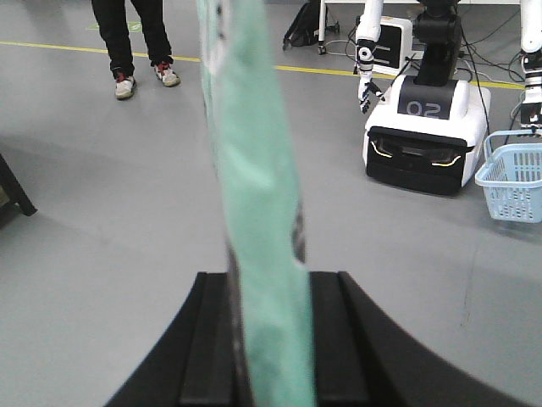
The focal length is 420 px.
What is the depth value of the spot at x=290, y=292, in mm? ~79 mm.
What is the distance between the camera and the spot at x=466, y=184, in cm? ~176.1 cm.
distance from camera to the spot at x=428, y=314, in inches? ~51.8 in.
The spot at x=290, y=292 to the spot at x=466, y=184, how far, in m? ~1.869 m.
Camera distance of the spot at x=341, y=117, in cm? ~233.0 cm.
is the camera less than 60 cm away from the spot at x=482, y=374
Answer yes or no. No.
